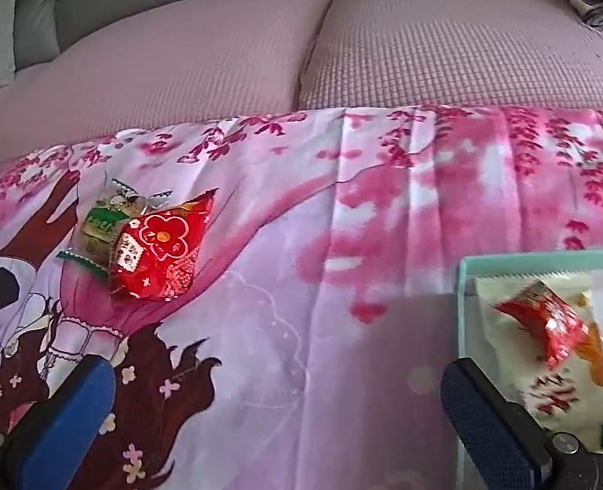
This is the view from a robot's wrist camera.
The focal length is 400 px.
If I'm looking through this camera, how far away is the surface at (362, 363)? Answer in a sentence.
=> From the lens, the surface at (362, 363) is about 17.7 centimetres away.
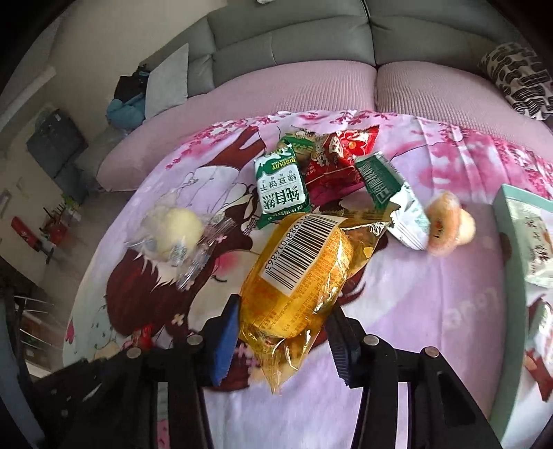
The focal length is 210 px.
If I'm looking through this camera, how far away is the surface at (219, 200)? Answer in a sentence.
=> From the lens, the surface at (219, 200) is about 22.5 centimetres away.
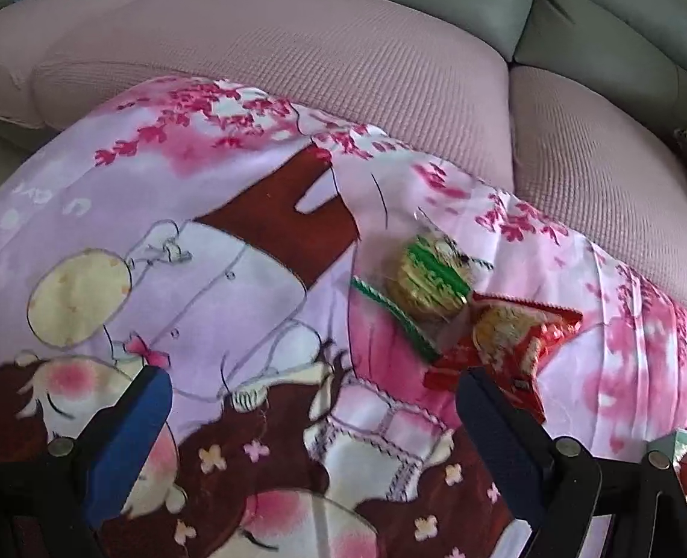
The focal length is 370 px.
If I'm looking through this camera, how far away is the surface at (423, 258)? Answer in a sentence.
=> From the lens, the surface at (423, 258) is about 20.7 centimetres away.
